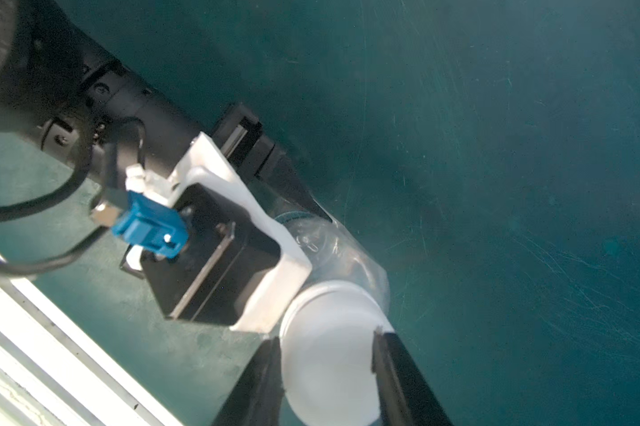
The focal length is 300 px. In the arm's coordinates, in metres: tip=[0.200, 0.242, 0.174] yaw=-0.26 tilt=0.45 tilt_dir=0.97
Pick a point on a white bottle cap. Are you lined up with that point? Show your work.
White bottle cap: at (330, 361)
Where the gripper would land: (320, 353)
Gap right in the picture ~ 0.004 m
Gap up in the picture ~ -0.002 m
Picture right, in the arm's axes = (cos(yaw), sin(yaw)) = (cos(-0.26), sin(-0.26)) = (0.966, -0.257)
Picture up, in the arm's axes = (-sin(yaw), cos(yaw)) = (0.257, 0.966)
Move = gap right * picture right + gap up * picture up = 0.004 * (0.966, -0.257) + (-0.002) * (0.257, 0.966) = (0.003, -0.003) m
New position = tip + move = (0.200, 0.242) + (0.003, -0.003) = (0.203, 0.239) m
Distance to move = sqrt(0.003**2 + (-0.003)**2) = 0.004 m
Lined up (within 0.02 m)? 0.004 < 0.02, so yes
